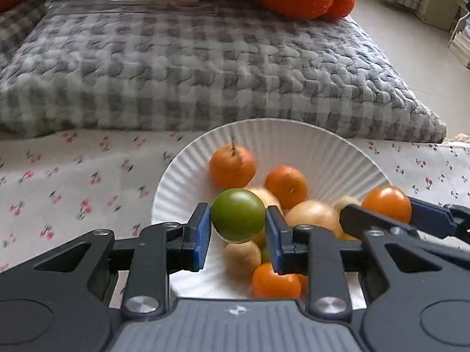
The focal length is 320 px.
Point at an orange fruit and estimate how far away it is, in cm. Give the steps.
Location: (230, 165)
Edges: (209, 166), (255, 166)
Apparent span = 255 − 209 = 46 px
Real span ≈ 3.8 cm
Depth = focal length × real span ÷ apparent span = 320 × 3.8 ÷ 46 = 26.4 cm
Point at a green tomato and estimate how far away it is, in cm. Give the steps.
Location: (238, 211)
Edges: (237, 188), (237, 242)
Apparent span = 242 − 188 = 54 px
Real span ≈ 2.6 cm
Depth = focal length × real span ÷ apparent span = 320 × 2.6 ÷ 54 = 15.4 cm
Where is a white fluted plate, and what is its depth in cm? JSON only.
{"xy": [335, 169], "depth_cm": 29.7}
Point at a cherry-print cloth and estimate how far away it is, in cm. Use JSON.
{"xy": [28, 196], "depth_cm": 25.7}
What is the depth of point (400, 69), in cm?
135.4
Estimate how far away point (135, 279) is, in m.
0.070
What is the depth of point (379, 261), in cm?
7.4
